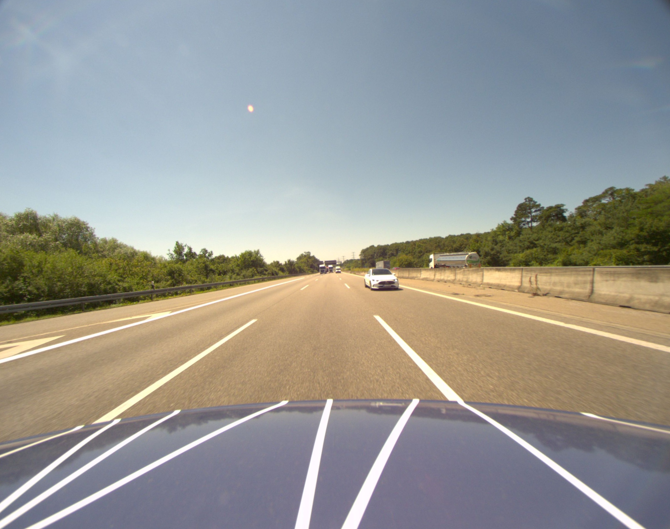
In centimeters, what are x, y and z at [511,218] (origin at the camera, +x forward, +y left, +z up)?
(7932, -5377, 1406)

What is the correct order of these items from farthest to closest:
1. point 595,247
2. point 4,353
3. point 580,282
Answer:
1. point 595,247
2. point 580,282
3. point 4,353

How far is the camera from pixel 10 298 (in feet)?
39.5

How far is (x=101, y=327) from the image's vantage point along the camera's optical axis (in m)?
8.54

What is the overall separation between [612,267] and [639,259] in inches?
105

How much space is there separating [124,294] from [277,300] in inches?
439

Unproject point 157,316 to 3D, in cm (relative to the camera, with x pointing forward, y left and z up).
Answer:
(1032, 736, -215)

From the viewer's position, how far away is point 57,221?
114 feet

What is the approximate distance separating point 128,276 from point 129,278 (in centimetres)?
55

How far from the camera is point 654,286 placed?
277 inches

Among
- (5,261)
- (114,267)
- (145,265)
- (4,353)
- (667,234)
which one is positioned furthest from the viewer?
(667,234)

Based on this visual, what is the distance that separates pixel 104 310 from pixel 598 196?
96.6 metres

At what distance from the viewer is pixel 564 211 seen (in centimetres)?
6079

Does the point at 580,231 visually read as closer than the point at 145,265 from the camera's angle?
No

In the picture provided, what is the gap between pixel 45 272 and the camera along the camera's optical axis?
12.8 metres

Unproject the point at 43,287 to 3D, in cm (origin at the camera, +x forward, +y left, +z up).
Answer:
(1282, 1515, -120)

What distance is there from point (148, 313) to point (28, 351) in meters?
5.76

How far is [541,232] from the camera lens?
5147 cm

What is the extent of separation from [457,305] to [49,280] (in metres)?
20.3

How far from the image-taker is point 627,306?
754 centimetres

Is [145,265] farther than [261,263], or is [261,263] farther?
[261,263]

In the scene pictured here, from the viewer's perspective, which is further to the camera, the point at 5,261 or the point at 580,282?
the point at 5,261

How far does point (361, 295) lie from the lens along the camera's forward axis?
15743 mm
